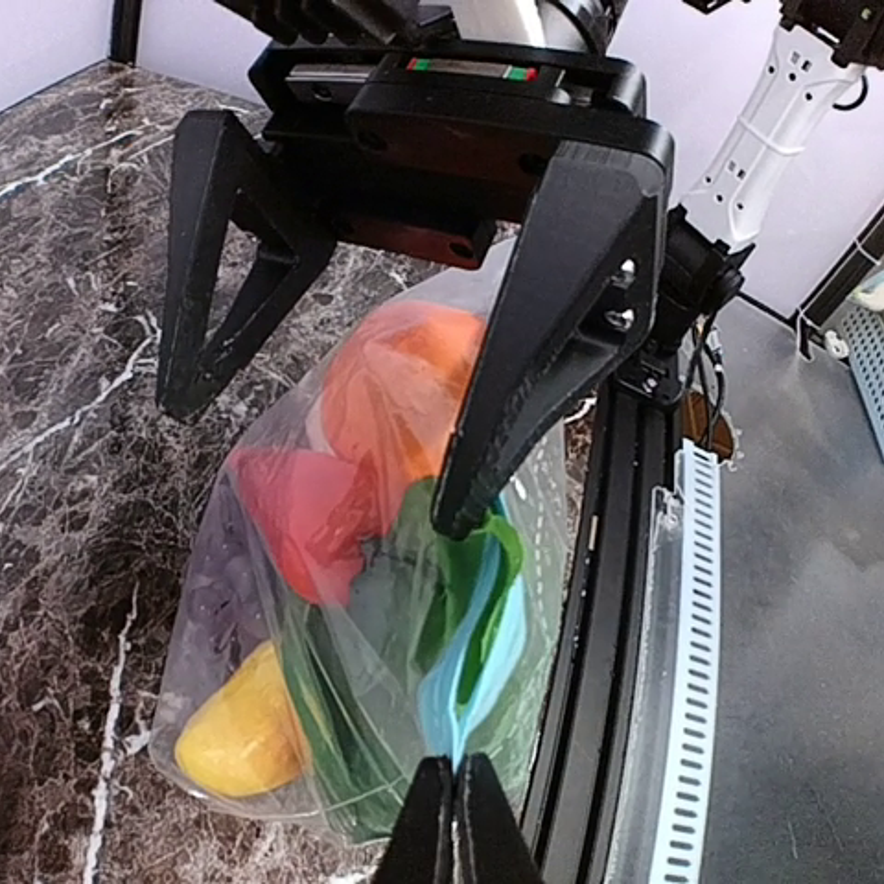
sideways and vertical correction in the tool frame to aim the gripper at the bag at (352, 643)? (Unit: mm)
Shift 26 millimetres left and 27 millimetres down.
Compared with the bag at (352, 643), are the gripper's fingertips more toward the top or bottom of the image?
The gripper's fingertips are closer to the bottom edge than the bag at (352, 643).
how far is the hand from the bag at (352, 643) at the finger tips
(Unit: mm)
About 74 millimetres straight-line.
